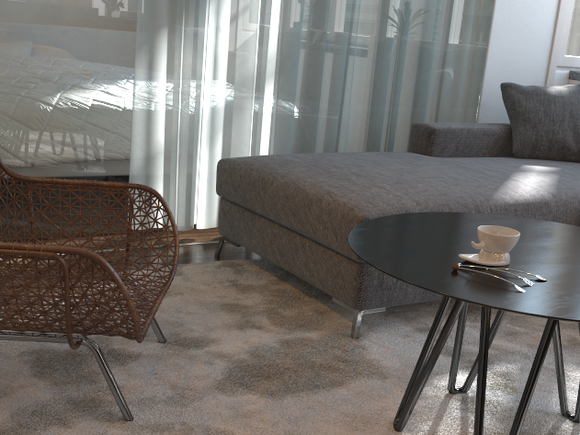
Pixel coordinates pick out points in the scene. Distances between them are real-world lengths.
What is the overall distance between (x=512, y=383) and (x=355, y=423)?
565mm

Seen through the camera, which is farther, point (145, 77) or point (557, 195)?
point (145, 77)

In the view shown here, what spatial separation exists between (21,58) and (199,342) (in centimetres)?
126

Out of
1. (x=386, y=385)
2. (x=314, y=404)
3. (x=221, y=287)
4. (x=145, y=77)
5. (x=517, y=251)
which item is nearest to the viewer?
(x=517, y=251)

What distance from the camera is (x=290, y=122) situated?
3555 millimetres

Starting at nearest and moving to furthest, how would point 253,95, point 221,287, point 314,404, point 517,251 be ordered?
1. point 517,251
2. point 314,404
3. point 221,287
4. point 253,95

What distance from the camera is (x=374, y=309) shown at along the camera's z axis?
2.54 meters

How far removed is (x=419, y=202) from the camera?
2574 mm

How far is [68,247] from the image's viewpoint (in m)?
1.68

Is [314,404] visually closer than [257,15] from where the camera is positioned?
Yes

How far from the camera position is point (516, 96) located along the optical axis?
3.77m

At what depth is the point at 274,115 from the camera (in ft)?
11.5

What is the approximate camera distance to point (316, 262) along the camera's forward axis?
265 cm

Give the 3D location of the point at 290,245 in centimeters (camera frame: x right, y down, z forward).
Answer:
(0, 10, 278)

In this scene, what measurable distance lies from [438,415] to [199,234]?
167 cm

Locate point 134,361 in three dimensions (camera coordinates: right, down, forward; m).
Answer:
(-0.42, 0.39, 2.21)

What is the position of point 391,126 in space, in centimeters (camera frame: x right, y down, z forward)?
(48, -43, 385)

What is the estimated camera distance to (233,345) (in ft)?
7.79

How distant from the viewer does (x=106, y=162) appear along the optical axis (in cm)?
316

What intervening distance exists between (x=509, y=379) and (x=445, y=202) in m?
0.62

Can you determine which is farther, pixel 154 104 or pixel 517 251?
pixel 154 104

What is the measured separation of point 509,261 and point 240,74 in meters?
1.89

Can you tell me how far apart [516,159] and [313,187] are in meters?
1.27
